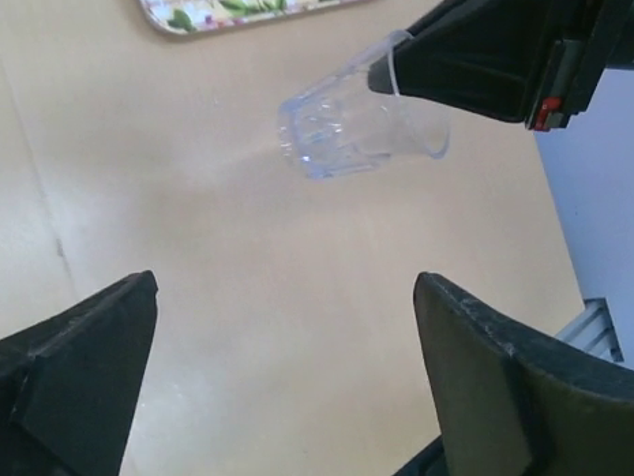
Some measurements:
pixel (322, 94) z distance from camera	29.1 centimeters
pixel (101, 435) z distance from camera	11.0 centimeters
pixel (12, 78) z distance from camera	31.2 centimeters
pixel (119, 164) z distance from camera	34.6 centimeters
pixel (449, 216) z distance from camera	55.8 centimeters
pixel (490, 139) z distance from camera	63.0 centimeters
